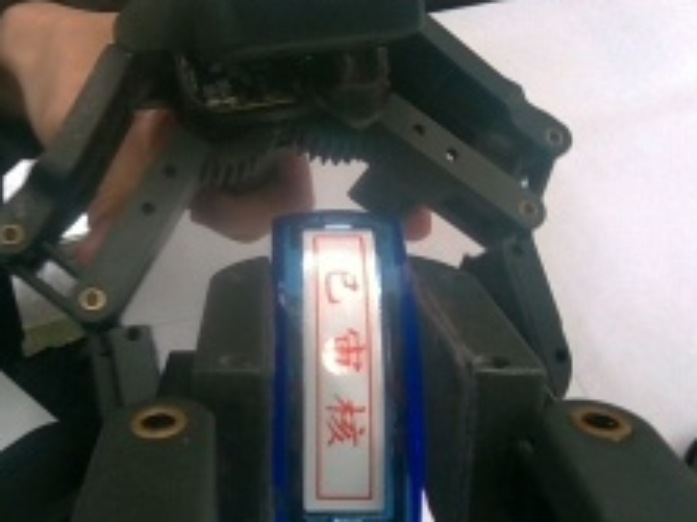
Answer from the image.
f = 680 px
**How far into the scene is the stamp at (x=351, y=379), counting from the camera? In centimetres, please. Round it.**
9 centimetres

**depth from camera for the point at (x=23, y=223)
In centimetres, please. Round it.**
14 centimetres

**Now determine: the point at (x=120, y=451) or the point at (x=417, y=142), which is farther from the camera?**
the point at (x=417, y=142)

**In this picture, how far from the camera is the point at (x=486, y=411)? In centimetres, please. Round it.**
8 centimetres

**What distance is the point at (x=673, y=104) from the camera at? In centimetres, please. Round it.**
43 centimetres

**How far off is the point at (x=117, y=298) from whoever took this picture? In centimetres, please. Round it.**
14 centimetres

